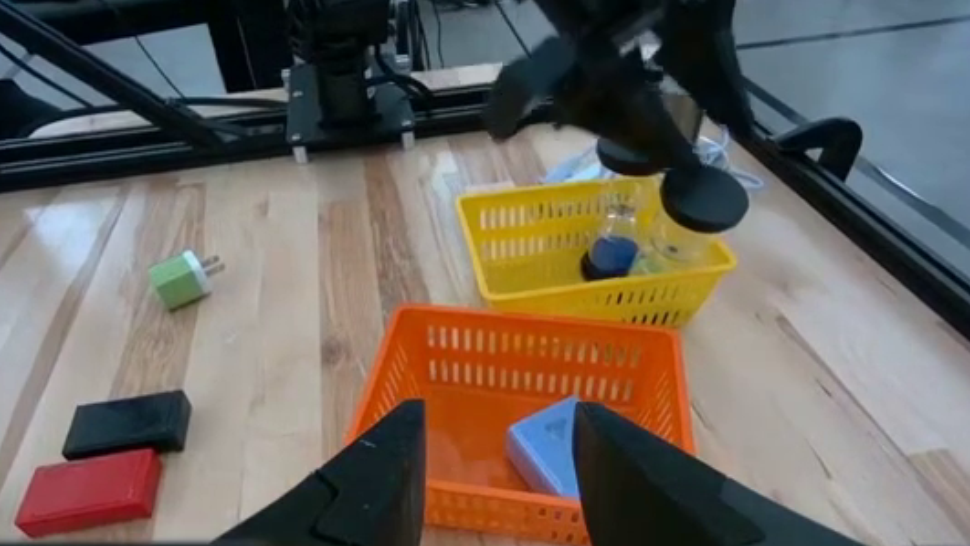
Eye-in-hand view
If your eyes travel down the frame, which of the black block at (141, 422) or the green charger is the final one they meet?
the black block
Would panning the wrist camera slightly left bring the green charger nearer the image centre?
yes
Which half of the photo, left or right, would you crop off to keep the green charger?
right
